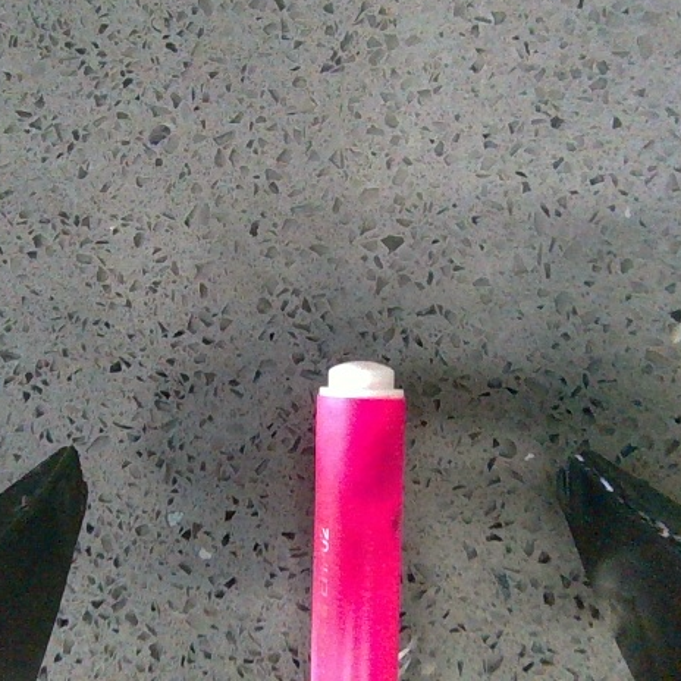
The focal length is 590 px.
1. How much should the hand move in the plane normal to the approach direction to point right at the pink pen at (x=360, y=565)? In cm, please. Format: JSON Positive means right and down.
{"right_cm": 1, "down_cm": 1}
